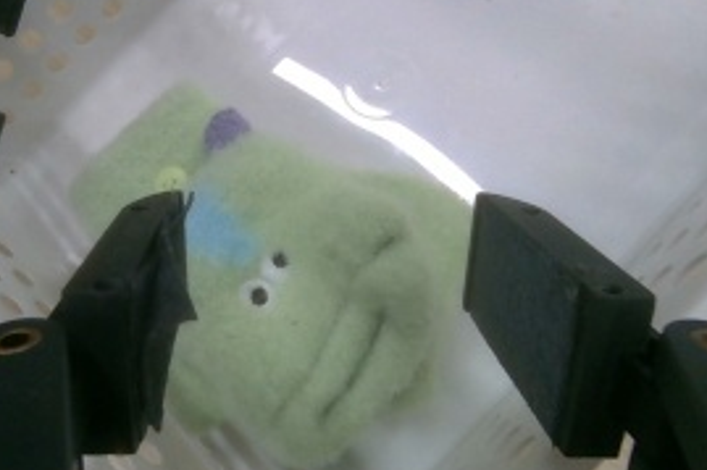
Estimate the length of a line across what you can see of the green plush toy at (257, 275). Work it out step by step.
Real span ≈ 8.2 cm
Opposite edges: (197, 428), (305, 154)
Span in pixels = √((305 − 197)² + (428 − 154)²) = 295 px
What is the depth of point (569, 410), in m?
0.069
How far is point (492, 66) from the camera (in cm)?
19.3
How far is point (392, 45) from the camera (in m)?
0.206
